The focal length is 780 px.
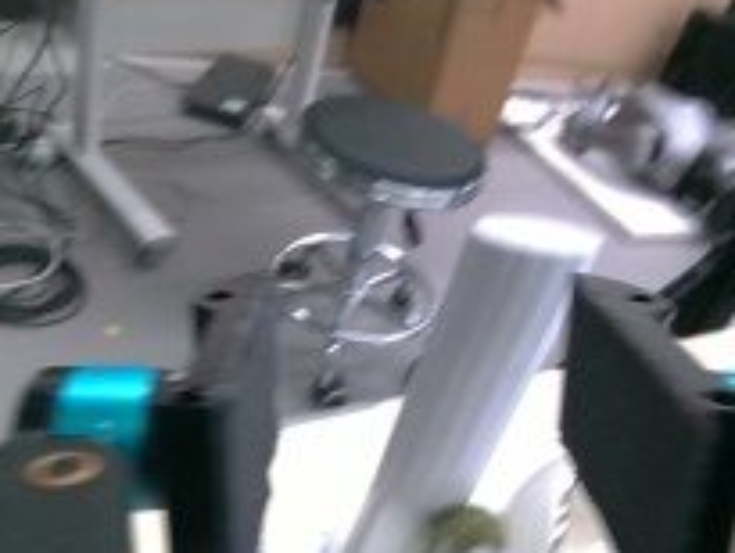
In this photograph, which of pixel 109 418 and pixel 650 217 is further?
pixel 650 217

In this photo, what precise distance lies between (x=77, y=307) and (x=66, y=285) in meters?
0.058

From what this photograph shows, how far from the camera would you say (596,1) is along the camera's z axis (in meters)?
3.064

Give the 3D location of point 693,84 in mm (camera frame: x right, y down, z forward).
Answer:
(1351, -795, 3280)

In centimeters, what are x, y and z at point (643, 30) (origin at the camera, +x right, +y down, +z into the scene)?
(113.4, -101.0, 325.6)

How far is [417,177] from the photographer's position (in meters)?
1.199

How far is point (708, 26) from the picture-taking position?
316.3 cm

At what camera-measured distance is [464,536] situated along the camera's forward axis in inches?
5.73

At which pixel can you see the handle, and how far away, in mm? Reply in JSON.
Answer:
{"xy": [503, 342], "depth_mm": 129}

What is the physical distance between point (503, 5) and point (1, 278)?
5.073 ft

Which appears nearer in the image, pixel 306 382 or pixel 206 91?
pixel 306 382

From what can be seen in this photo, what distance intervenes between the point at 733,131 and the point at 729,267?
6.952 ft

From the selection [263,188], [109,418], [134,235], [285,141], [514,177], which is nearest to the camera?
[109,418]

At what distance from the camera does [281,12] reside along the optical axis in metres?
2.005

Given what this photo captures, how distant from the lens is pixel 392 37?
2.487 meters

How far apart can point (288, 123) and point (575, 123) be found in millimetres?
1029

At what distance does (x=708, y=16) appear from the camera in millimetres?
3210

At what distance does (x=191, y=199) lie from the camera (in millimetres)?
1839
